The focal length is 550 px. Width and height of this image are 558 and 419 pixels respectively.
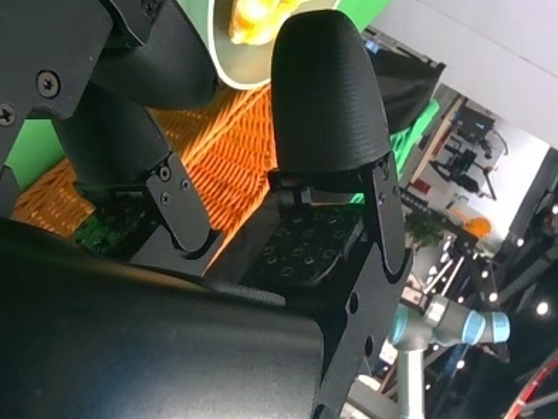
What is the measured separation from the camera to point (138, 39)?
0.084 m

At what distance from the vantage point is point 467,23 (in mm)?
2517

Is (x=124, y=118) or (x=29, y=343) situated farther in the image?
(x=124, y=118)

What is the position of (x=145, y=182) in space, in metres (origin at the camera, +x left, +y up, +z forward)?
(0.028, 0.006, 0.120)

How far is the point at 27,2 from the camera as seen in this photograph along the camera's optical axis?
68 millimetres

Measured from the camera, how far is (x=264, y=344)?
76 millimetres

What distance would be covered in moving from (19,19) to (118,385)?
0.142ft

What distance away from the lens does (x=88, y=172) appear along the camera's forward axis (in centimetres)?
12.3

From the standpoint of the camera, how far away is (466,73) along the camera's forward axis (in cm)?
268.6

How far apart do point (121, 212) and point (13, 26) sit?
0.211ft

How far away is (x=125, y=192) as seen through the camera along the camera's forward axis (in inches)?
4.95

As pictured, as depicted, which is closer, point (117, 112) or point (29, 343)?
point (29, 343)

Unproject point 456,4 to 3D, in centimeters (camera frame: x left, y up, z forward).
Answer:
(-83.6, 96.6, 248.8)

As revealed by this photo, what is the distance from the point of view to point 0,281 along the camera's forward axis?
0.054 m

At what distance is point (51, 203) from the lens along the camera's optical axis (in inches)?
15.48

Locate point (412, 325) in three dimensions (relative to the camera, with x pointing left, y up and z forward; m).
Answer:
(-0.333, -0.290, 1.356)

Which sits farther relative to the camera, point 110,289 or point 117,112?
point 117,112

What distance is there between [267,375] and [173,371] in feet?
0.055
